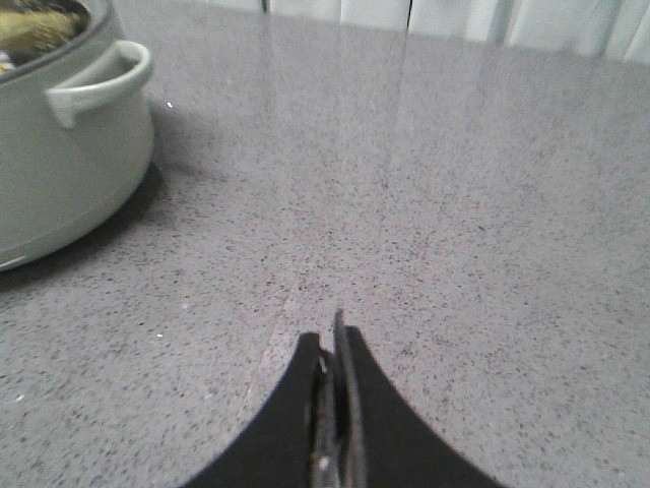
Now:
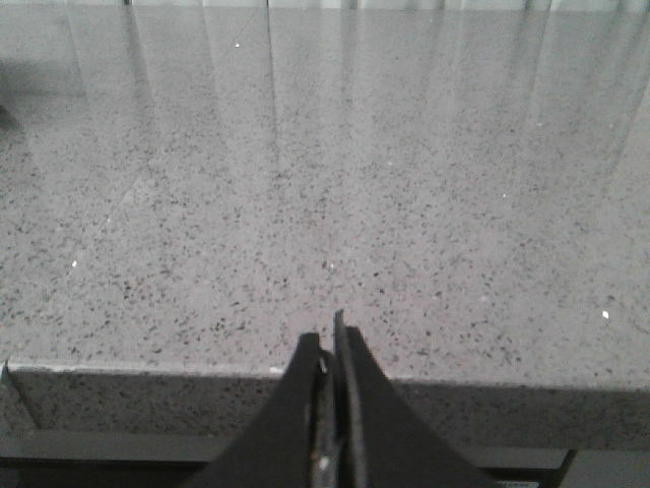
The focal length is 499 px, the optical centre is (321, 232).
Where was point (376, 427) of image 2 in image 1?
on the gripper
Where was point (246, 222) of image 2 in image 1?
hidden
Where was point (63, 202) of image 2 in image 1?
[210, 357]
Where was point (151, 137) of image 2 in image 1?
[286, 265]
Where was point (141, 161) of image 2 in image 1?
[277, 303]
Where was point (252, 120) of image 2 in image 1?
[381, 249]
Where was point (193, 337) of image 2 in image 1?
out of view
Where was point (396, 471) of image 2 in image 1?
on the gripper
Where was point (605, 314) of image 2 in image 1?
out of view
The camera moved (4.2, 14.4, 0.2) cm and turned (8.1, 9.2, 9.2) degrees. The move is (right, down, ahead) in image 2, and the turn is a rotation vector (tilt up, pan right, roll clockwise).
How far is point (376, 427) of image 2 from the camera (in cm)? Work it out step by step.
In image 1: it moves with the camera, so can't triangulate
Estimated depth ~ 7.5 cm
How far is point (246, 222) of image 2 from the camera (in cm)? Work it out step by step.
In image 1: hidden, so can't triangulate
Estimated depth ~ 25.5 cm
